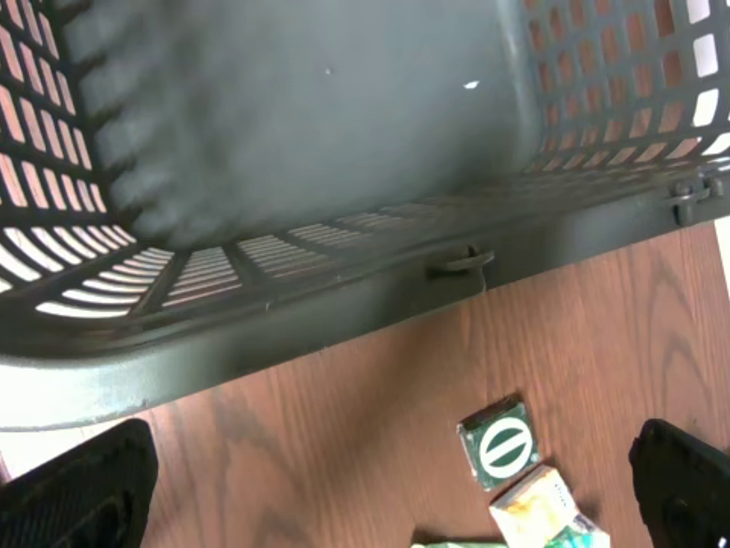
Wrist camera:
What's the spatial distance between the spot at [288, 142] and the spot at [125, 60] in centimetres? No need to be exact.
12
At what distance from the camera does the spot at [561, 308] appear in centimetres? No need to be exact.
51
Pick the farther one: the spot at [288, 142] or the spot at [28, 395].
spot at [288, 142]
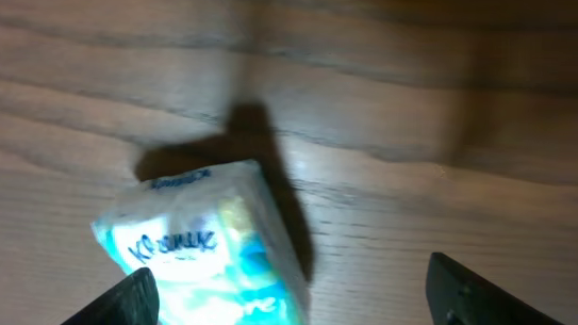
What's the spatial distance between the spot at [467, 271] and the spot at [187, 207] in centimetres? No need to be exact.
8
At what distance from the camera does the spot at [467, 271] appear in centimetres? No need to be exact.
8
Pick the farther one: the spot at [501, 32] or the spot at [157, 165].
spot at [157, 165]
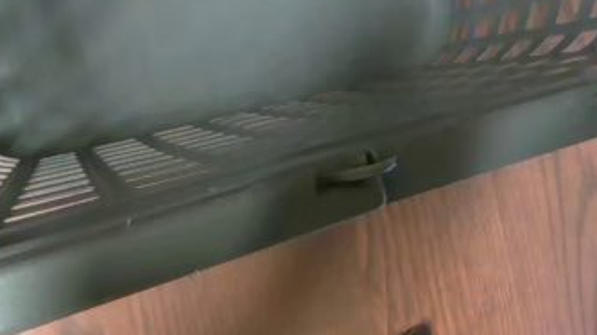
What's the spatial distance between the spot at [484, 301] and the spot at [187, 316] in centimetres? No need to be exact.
27
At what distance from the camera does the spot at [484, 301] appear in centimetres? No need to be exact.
53
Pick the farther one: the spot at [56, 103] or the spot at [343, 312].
spot at [343, 312]
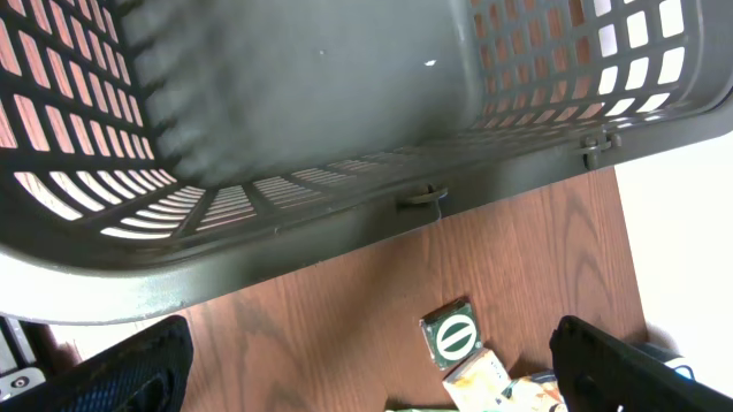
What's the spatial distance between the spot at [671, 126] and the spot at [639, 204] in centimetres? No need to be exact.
49
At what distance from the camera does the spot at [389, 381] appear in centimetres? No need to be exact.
47
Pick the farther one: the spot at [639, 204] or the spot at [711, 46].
spot at [639, 204]
